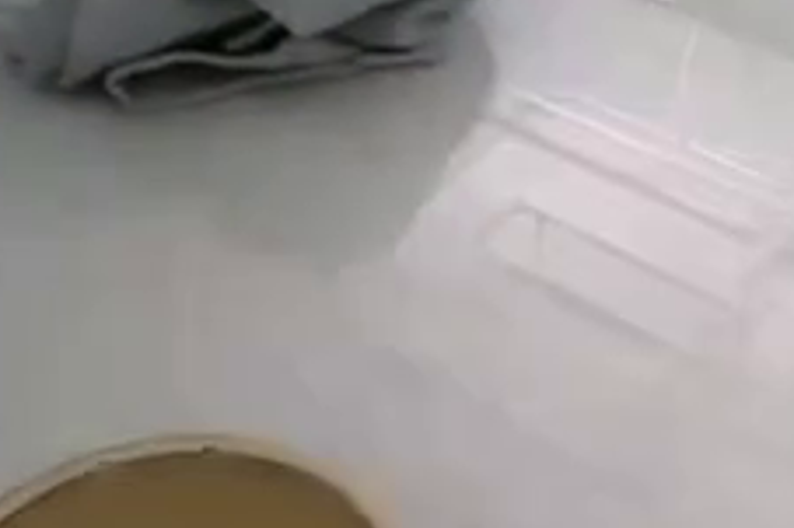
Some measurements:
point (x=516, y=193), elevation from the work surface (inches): 0.0
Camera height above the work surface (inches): 8.8
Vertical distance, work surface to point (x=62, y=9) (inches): 1.2
